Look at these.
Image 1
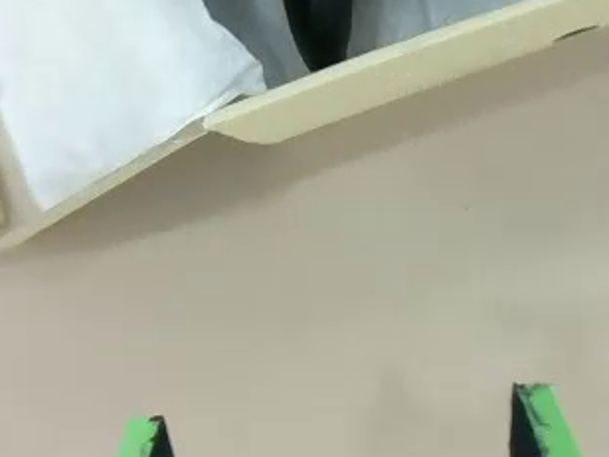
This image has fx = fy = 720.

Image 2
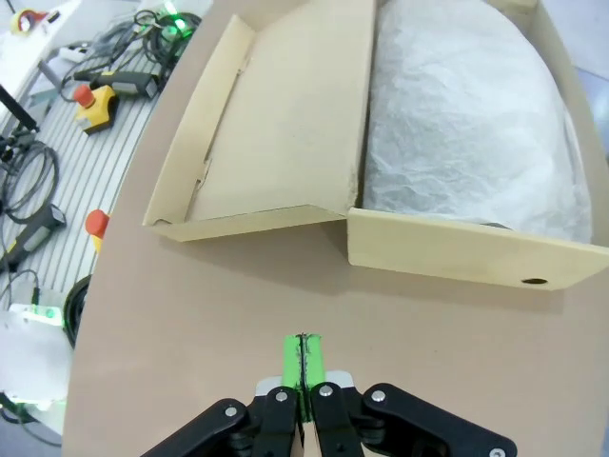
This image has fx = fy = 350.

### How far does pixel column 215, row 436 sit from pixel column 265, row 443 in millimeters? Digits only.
15

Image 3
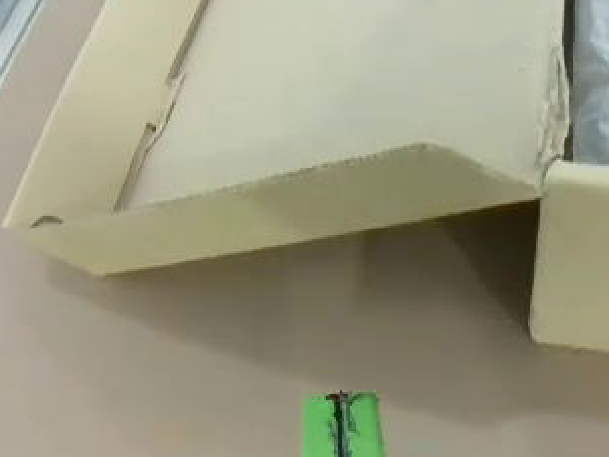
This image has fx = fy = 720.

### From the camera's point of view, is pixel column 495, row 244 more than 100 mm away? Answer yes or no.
yes

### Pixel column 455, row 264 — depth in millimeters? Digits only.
247

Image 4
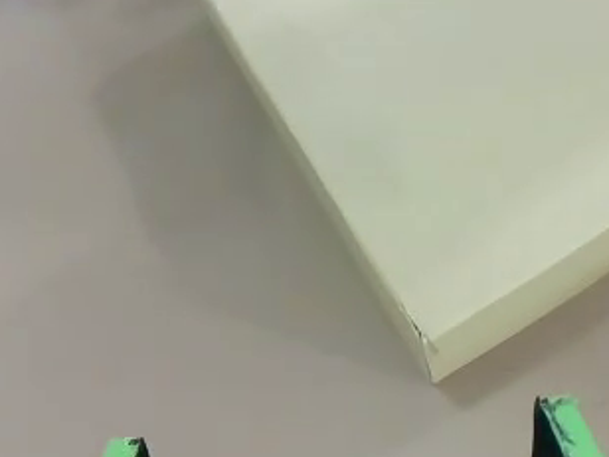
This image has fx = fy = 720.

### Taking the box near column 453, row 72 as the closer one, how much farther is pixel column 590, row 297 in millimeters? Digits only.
57

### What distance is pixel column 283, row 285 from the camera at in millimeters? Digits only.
462

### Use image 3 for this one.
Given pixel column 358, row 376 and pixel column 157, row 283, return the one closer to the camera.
pixel column 358, row 376

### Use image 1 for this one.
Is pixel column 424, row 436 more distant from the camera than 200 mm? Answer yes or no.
yes

